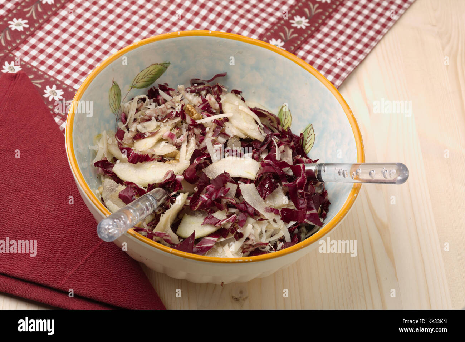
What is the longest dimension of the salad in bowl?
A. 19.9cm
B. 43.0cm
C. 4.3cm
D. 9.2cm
A
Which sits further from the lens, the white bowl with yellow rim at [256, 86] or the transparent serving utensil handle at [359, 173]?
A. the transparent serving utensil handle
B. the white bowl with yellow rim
B
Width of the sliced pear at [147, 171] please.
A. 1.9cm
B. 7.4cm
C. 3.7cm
A
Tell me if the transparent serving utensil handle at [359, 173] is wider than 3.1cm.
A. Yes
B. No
B
